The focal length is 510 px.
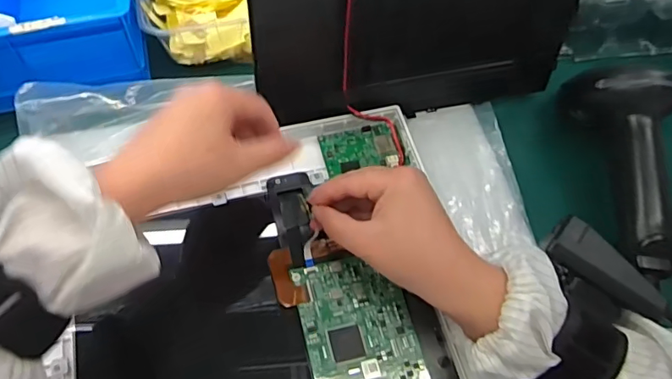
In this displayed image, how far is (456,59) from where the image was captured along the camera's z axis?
0.407 meters

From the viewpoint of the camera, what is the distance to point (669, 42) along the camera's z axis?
0.483 meters

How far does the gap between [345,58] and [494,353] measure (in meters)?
0.214

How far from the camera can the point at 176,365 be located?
1.297 feet

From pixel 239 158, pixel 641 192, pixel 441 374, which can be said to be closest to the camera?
pixel 239 158

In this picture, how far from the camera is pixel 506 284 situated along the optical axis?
29.8cm

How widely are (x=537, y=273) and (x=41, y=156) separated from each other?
0.260 meters

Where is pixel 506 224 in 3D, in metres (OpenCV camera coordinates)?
(0.124, 0.025, 0.388)

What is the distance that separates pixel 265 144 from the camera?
29.2 centimetres

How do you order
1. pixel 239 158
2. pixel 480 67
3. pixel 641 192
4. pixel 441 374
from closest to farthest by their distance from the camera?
pixel 239 158 → pixel 441 374 → pixel 641 192 → pixel 480 67

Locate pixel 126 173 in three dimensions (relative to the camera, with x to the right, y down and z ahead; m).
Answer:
(-0.099, -0.008, 0.232)

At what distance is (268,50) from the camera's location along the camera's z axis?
0.334 meters

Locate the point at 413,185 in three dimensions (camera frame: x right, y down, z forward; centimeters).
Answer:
(4.5, -0.3, 30.4)

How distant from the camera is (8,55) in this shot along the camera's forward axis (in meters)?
0.361

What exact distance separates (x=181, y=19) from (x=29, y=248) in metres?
0.281

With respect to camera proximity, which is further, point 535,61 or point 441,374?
point 535,61

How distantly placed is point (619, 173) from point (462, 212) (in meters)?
0.115

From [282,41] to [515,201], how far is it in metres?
0.210

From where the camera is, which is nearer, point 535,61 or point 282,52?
point 282,52

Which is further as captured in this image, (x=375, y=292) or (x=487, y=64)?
(x=487, y=64)

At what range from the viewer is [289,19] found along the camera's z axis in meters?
0.319

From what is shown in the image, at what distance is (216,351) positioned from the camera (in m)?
0.410

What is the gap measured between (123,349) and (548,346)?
29.3 centimetres
